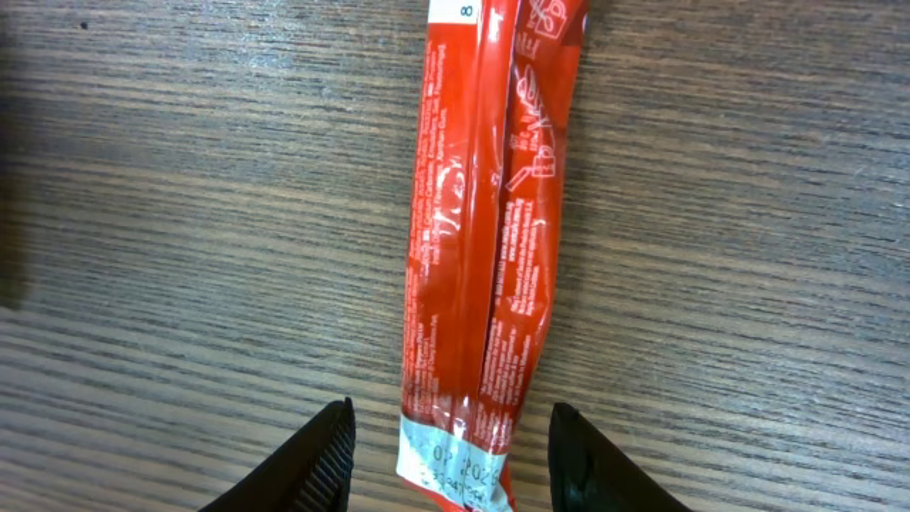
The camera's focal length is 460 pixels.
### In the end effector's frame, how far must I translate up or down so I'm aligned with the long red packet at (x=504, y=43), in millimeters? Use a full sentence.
The up/down offset of the long red packet at (x=504, y=43) from the tool axis, in the gripper frame, is 71mm up.

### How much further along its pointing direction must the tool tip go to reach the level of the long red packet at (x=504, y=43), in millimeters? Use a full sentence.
Depth-wise, along the approach, the long red packet at (x=504, y=43) lies in front of the fingers by 9mm.

